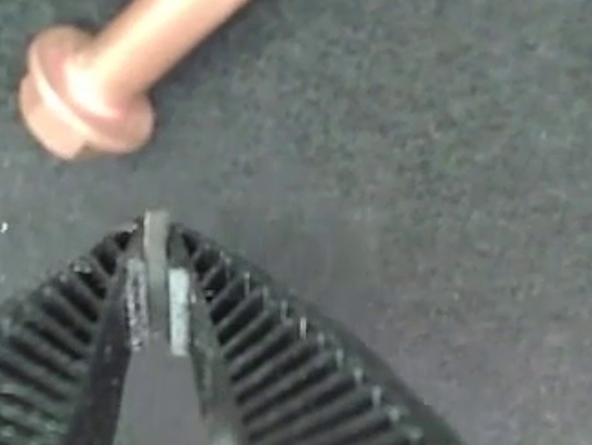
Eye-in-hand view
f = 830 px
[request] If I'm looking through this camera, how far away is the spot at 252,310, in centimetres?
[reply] Somewhere near 11.2 centimetres.
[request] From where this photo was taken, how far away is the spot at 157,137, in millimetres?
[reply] Estimated at 133 millimetres.
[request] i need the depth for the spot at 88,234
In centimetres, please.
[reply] It's 15.1 centimetres away.
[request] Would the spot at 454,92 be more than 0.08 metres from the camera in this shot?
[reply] yep
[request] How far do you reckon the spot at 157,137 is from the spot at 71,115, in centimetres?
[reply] roughly 2.1 centimetres
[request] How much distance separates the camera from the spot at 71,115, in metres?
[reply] Around 0.114 metres.
